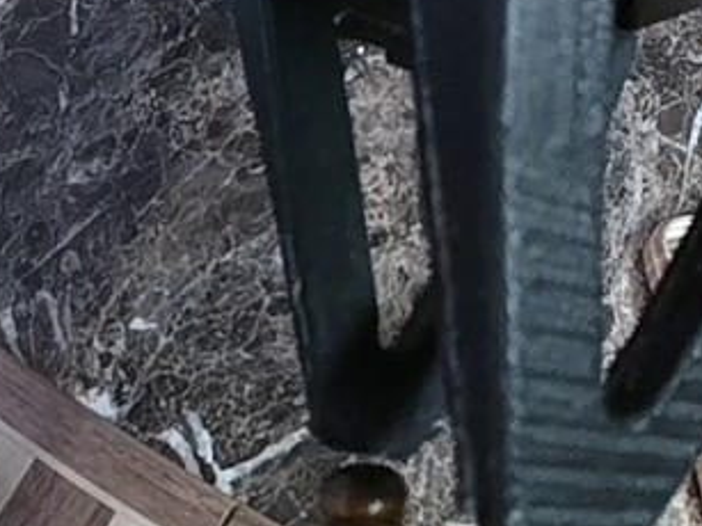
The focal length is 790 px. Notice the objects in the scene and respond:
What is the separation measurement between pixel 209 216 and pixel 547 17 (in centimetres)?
23.7

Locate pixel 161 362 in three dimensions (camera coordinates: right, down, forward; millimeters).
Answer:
(-63, 34, 255)

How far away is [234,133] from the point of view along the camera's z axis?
29.2 cm

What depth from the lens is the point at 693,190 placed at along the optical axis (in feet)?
0.945

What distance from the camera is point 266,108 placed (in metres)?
0.103

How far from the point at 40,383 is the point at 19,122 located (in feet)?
0.393

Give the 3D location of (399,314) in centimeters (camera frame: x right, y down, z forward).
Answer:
(1.6, 1.7, 26.4)

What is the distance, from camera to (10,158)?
284mm

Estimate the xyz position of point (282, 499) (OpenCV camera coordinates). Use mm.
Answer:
(-21, 74, 239)

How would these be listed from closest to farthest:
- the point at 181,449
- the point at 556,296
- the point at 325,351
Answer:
the point at 556,296 < the point at 325,351 < the point at 181,449

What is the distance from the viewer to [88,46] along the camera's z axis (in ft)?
1.007

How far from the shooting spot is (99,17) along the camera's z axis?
0.313 metres

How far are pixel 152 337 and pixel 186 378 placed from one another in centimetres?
1.9

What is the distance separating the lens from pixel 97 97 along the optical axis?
0.297 m

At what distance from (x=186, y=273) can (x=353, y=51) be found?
0.374 feet

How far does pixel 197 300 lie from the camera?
0.867ft

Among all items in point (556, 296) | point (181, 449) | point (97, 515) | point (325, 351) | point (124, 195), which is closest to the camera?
point (556, 296)

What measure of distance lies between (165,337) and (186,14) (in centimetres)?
14.1

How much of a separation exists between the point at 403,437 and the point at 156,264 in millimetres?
180

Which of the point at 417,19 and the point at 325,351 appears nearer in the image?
the point at 417,19

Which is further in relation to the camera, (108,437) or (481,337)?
(108,437)

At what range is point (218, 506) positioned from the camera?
0.212 metres
